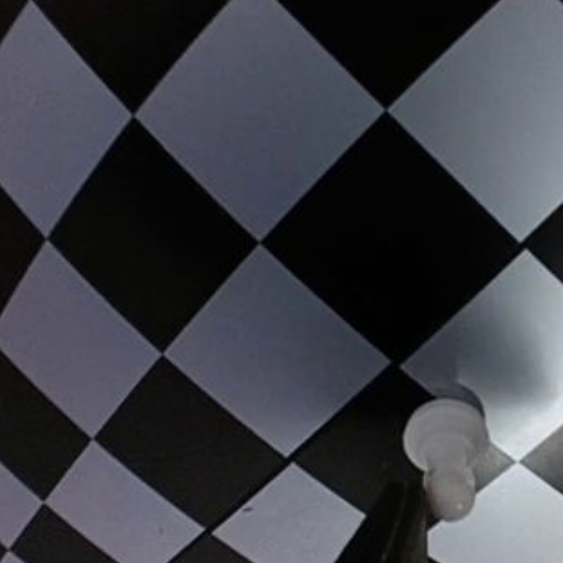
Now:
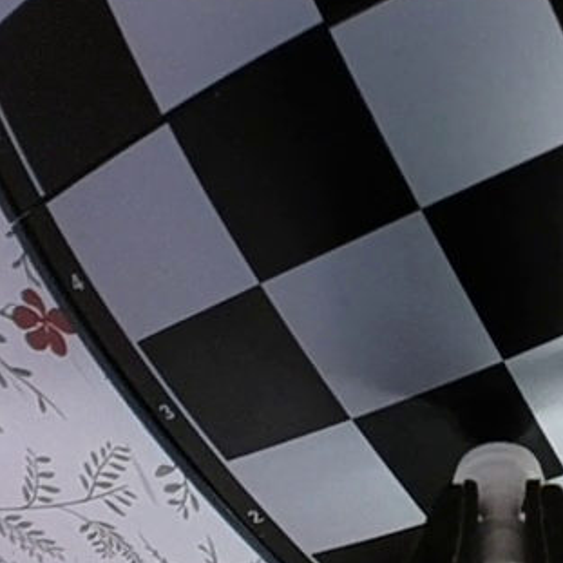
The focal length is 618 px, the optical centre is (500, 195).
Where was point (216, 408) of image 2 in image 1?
out of view
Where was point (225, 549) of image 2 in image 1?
out of view
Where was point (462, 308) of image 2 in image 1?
out of view
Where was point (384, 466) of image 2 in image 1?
out of view
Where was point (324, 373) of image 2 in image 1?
out of view
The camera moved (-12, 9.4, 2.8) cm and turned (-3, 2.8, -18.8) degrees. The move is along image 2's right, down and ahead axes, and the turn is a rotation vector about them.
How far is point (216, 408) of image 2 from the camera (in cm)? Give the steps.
In image 1: out of view, so can't triangulate
Depth by eye ≈ 10.8 cm
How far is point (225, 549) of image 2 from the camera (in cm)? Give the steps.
In image 1: out of view, so can't triangulate
Depth by eye ≈ 14.2 cm
